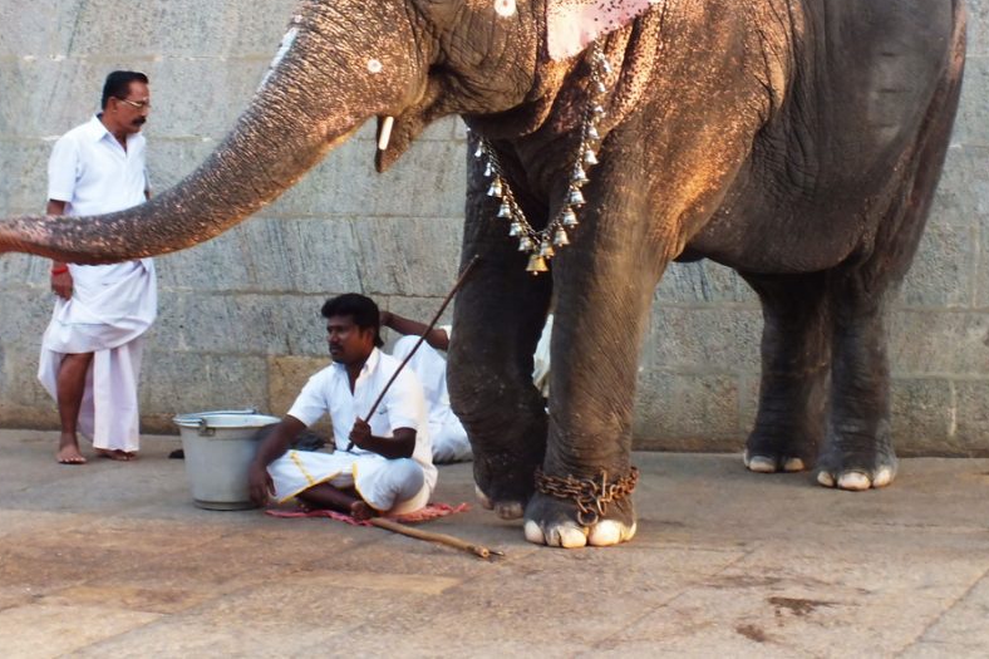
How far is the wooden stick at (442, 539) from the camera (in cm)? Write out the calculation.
Edges: (370, 518), (501, 558)
Physical span ≈ 40.3 cm
Apparent span = √((501 - 370)² + (558 - 518)²) = 137 px
Focal length ≈ 2080 px
Depth = focal length · physical span / apparent span = 2080 · 40.3 / 137 = 611.9 cm
